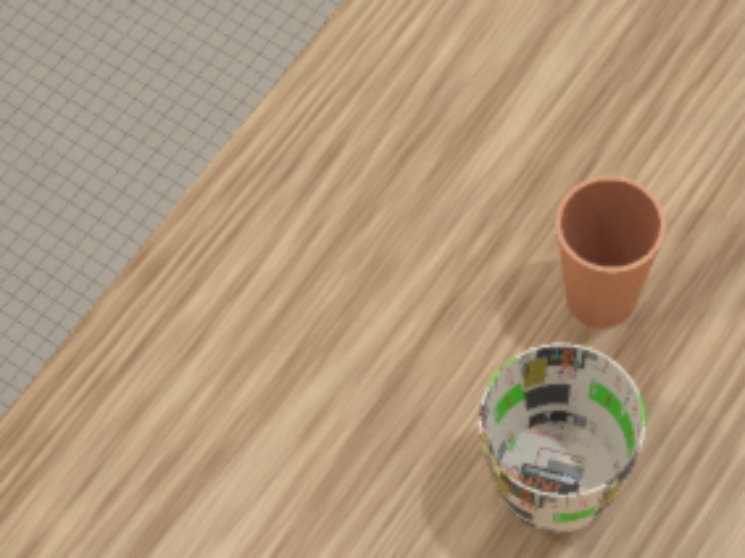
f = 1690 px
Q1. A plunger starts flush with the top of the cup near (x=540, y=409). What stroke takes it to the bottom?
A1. ~3.7 inches

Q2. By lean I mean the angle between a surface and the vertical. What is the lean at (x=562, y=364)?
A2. ~4 degrees

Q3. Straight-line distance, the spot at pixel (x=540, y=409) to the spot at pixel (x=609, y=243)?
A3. ~4.8 inches

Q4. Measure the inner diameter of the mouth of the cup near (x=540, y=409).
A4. ~3.7 inches

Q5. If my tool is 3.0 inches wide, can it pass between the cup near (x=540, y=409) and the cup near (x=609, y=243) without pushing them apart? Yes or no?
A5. no

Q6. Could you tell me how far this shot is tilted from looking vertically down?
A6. ~27 degrees

